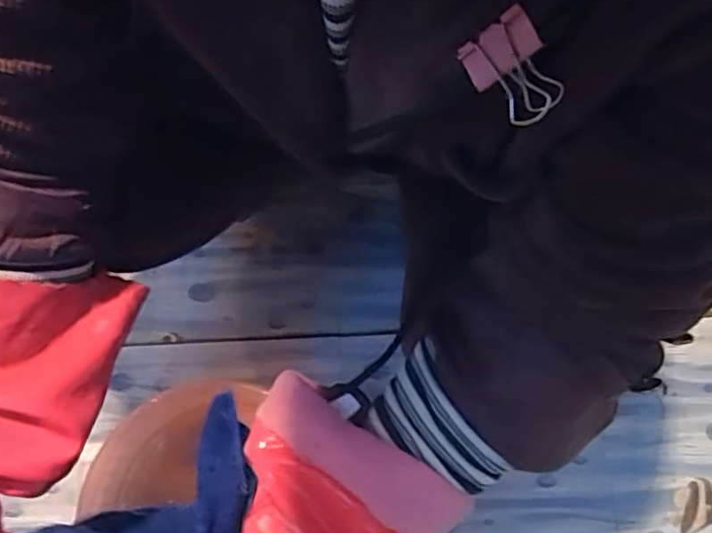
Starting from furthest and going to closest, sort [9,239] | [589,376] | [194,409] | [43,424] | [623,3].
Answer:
[194,409], [43,424], [9,239], [589,376], [623,3]

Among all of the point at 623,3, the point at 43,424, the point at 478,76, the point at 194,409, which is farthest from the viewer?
the point at 194,409

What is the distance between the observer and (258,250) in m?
0.79

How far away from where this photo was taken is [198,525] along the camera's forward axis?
1.238 ft

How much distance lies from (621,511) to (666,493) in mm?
56

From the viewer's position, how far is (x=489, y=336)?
0.34 metres

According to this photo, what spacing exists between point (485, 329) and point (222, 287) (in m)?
0.49

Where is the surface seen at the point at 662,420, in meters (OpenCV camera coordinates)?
(0.358, 0.180, 0.719)

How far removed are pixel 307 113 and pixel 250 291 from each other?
0.48 metres

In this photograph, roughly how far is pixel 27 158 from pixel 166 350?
17.21 inches

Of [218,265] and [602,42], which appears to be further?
[218,265]

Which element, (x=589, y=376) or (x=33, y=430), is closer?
(x=589, y=376)

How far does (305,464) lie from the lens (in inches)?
12.97

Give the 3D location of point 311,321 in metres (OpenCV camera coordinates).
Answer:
(-0.054, 0.066, 0.756)

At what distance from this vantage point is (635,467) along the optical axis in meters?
0.71

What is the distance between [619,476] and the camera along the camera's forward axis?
70.6 centimetres

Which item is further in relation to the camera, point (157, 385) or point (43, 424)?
point (157, 385)

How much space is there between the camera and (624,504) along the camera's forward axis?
69.6 centimetres

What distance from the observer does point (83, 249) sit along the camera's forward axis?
0.38m

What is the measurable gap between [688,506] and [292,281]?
52.4cm

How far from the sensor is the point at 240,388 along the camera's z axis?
74.2 cm

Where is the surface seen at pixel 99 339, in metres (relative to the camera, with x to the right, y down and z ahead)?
(-0.171, 0.049, 0.420)

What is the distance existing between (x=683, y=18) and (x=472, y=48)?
63 millimetres
